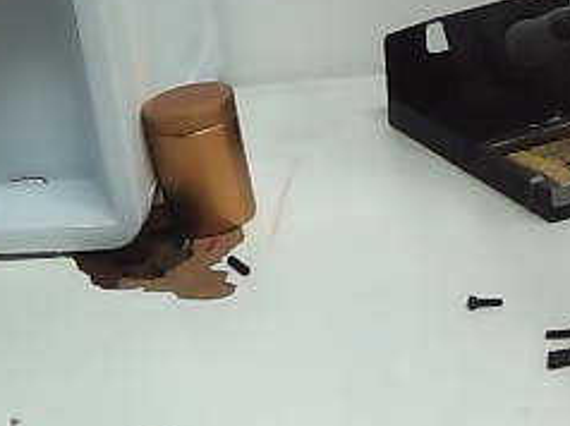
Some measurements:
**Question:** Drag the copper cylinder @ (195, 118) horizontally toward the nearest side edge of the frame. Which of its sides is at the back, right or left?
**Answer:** Right

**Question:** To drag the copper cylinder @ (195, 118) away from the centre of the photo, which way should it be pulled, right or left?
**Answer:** Left

